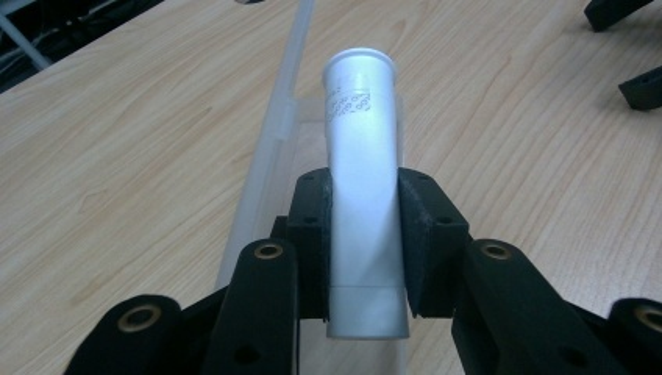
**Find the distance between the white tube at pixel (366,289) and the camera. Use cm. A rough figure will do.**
9 centimetres.

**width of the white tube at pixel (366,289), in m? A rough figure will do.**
0.02 metres.

